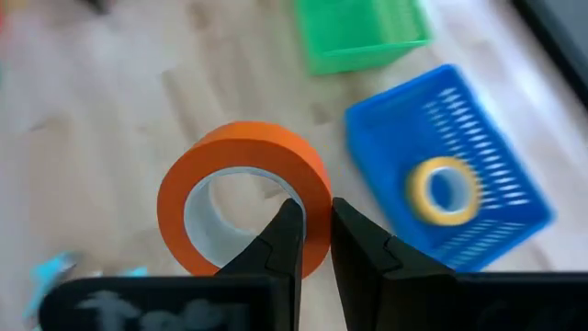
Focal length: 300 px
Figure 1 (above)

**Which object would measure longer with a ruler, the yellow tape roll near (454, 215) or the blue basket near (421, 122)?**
The blue basket

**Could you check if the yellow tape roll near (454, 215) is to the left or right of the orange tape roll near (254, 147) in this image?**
Right

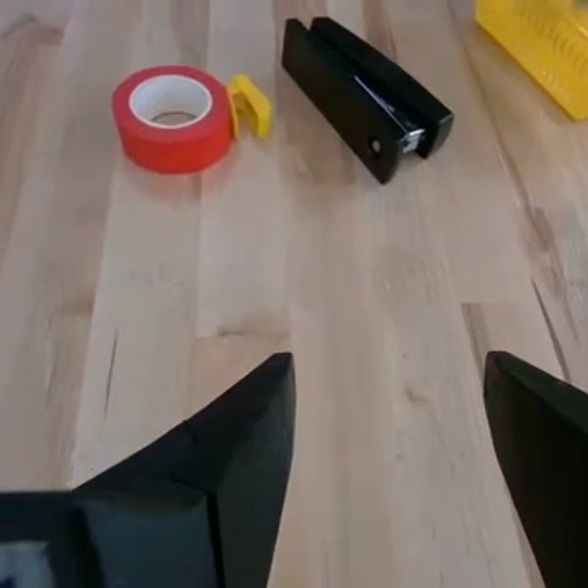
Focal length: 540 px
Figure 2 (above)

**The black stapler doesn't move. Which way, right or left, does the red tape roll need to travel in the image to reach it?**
Right

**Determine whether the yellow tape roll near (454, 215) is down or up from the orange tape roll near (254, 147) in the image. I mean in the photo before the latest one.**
Down

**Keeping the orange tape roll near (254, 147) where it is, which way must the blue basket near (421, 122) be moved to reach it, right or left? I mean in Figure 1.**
Left

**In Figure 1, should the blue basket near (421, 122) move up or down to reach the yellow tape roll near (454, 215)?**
Down

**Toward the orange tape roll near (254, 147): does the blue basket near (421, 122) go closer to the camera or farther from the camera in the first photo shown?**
Closer

